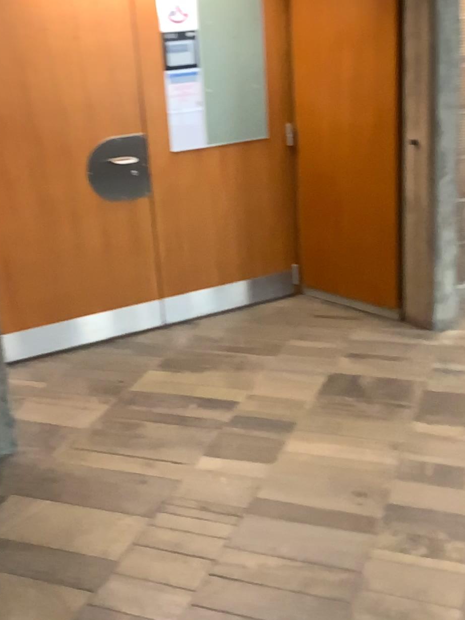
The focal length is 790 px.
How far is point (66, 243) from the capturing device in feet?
14.2

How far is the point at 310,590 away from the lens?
2.41m

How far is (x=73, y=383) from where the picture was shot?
399 centimetres

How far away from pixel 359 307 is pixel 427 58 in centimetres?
146

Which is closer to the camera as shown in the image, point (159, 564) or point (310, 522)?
point (159, 564)

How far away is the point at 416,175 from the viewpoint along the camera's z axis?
4.17 m

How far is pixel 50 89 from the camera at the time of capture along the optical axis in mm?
4044

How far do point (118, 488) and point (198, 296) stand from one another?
1.96 m

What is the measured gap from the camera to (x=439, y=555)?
8.31ft

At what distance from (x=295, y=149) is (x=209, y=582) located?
2.97m

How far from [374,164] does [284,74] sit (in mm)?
851

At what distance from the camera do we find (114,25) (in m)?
4.12

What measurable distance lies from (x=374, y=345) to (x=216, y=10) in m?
2.04

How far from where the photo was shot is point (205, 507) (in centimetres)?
287

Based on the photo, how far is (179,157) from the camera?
4506 mm

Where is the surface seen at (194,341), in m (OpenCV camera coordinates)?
(-0.22, 0.18, 4.46)

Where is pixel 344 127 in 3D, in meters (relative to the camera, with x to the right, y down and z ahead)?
(0.62, -1.02, 4.42)

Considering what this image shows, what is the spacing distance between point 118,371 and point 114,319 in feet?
1.79

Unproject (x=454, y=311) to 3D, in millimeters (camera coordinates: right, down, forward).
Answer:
(1234, 6, 4510)
